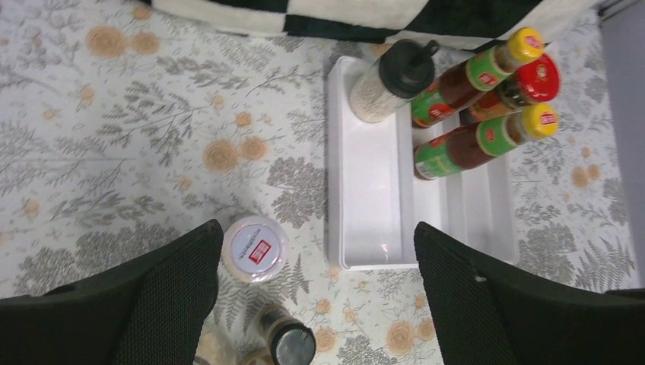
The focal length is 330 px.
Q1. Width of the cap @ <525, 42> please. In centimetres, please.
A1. 3.4 cm.

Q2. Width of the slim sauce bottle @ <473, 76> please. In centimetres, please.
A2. 4.2 cm.

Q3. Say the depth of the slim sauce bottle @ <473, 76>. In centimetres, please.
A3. 35.6 cm.

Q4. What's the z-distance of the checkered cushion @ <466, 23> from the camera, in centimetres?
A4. 40.9 cm.

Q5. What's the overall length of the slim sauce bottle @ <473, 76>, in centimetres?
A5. 17.5 cm.

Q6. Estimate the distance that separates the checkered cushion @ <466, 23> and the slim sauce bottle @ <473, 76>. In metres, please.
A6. 0.102 m.

